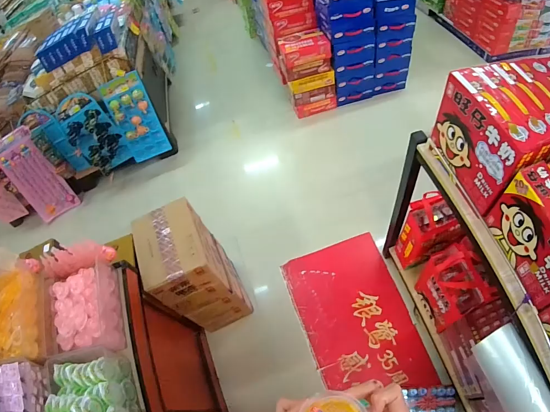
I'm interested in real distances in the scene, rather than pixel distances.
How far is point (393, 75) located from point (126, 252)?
6.229 feet

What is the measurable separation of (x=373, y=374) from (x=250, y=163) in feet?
4.25

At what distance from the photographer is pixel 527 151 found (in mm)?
545

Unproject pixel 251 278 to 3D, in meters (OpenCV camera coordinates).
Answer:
(-0.120, 0.366, 1.693)

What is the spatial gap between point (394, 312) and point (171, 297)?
0.97 m

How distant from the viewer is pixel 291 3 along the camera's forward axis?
5.614 ft

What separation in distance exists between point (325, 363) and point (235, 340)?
0.42m

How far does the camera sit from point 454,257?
104.6cm

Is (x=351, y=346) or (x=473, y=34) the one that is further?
(x=473, y=34)

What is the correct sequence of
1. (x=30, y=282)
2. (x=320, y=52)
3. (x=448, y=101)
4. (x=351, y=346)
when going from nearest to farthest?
(x=448, y=101) < (x=30, y=282) < (x=351, y=346) < (x=320, y=52)

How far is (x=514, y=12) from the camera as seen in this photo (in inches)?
70.58

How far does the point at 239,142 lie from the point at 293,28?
77.7 cm

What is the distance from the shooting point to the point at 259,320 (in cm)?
154.2

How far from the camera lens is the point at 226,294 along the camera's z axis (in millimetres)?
1252

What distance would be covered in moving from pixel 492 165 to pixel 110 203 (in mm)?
2039

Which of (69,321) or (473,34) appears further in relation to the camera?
(473,34)

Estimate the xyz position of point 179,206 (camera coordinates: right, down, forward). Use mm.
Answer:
(-350, 1, 1218)

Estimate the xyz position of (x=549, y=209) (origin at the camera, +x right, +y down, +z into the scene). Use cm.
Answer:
(53.8, 0.5, 51.3)

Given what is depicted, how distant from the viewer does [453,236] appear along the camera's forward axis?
116.8 cm

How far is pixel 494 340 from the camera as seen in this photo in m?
0.65

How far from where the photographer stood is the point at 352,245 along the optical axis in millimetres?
1646

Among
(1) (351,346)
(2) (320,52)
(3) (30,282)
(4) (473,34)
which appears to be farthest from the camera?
(4) (473,34)
